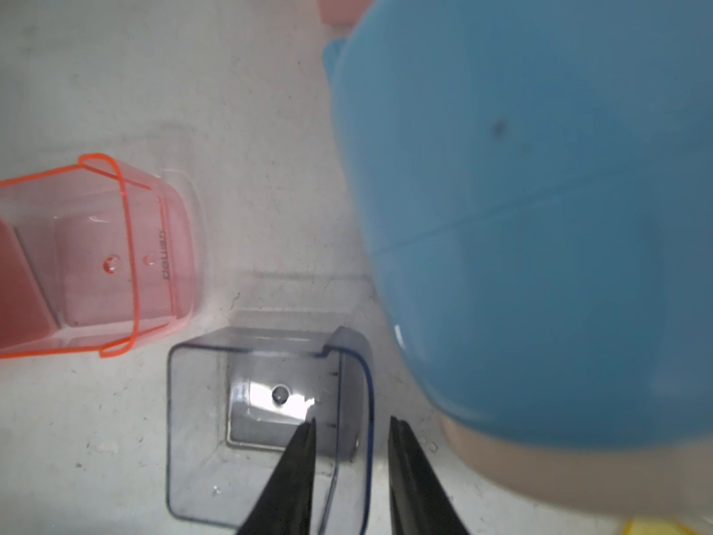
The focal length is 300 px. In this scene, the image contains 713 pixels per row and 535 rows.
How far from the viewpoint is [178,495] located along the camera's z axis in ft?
0.379

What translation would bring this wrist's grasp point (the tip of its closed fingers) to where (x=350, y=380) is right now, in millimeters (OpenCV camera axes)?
(-2, -11, 19)

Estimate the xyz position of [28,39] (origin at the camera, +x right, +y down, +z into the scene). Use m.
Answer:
(-0.130, -0.084, 0.116)

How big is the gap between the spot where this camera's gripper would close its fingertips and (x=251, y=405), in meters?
0.045

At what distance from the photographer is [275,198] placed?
0.114m

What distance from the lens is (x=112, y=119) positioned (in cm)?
11.5

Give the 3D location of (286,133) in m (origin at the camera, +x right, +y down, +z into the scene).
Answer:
(-0.027, -0.047, 0.113)

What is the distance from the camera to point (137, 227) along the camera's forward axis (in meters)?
0.115

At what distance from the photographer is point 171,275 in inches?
4.53

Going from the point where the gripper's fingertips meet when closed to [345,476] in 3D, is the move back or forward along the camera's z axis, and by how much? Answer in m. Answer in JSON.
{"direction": "forward", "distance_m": 0.020}

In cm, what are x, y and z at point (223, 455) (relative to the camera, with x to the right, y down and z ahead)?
(-5.2, 6.8, 11.6)

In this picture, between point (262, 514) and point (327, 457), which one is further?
point (327, 457)

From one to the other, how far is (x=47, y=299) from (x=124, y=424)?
55mm

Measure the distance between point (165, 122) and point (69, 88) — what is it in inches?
1.62

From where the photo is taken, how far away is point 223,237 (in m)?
0.114

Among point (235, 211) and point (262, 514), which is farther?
point (235, 211)

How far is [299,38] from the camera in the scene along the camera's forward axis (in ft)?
0.371

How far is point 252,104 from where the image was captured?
0.114 metres

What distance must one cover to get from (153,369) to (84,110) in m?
0.098

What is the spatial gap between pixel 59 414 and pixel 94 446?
1.8 cm

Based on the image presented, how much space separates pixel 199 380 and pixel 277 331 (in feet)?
0.116

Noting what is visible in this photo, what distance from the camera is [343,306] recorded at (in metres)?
0.114

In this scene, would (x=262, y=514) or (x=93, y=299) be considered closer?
(x=262, y=514)

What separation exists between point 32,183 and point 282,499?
0.477ft

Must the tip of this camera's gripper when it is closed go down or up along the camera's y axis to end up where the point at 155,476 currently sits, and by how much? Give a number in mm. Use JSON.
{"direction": "down", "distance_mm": 26}
